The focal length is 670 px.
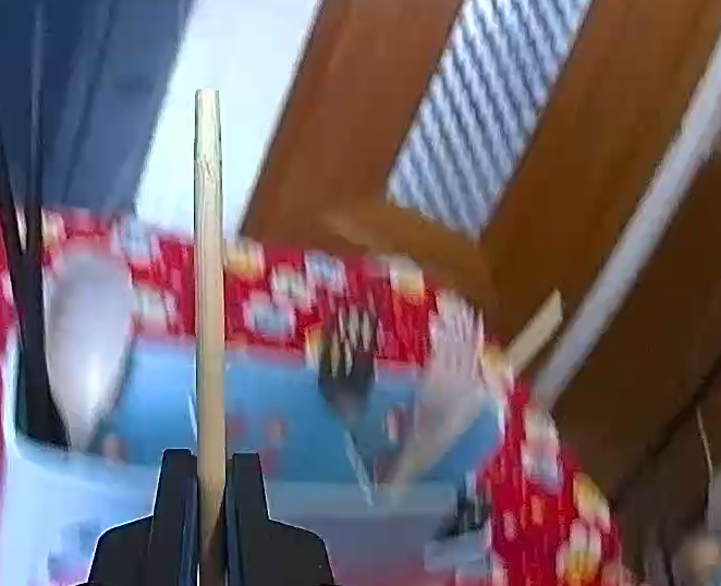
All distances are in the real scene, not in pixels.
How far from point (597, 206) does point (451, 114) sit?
1.346 ft

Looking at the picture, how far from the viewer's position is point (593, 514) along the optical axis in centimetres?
43.2

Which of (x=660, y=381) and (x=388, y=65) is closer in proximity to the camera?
(x=660, y=381)

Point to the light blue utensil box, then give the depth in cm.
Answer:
(320, 434), 26.9 cm

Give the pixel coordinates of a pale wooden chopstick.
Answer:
(208, 248)

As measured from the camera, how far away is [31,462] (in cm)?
15.8

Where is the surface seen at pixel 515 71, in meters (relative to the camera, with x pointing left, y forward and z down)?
(-0.368, 1.451, -0.494)

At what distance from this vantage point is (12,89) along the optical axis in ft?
3.055

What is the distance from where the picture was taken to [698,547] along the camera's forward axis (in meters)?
0.567

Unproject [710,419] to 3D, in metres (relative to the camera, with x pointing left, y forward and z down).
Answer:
(-0.509, 0.859, 0.174)

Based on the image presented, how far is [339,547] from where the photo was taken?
212 millimetres

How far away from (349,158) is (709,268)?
85.4 centimetres

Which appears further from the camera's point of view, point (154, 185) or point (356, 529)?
point (154, 185)

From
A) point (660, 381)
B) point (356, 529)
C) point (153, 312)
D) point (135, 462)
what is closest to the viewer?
point (356, 529)

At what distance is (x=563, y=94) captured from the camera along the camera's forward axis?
1451 millimetres

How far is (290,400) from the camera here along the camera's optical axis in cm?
25.6

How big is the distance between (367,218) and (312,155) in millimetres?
203

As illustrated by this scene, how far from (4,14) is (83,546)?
0.907m

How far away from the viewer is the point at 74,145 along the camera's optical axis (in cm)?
124.2
